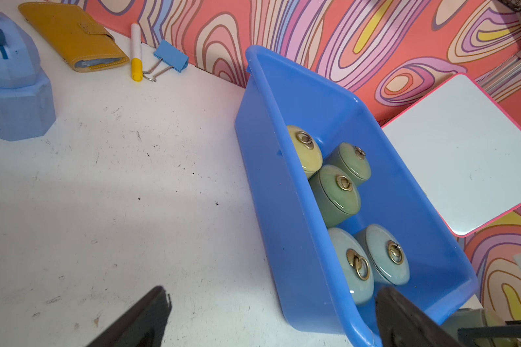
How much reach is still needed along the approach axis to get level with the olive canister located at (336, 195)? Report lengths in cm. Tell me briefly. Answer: Approx. 19.6 cm.
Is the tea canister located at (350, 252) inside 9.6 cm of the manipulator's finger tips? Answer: no
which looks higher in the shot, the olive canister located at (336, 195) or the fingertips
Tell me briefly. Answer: In the shot, the olive canister located at (336, 195) appears higher than the fingertips.
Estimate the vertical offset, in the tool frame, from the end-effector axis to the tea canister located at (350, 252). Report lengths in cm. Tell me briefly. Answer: Go 9.3 cm down.
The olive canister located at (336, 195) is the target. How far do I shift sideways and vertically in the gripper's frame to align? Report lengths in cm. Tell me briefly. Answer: Move the gripper 9.0 cm right and 7.2 cm down.
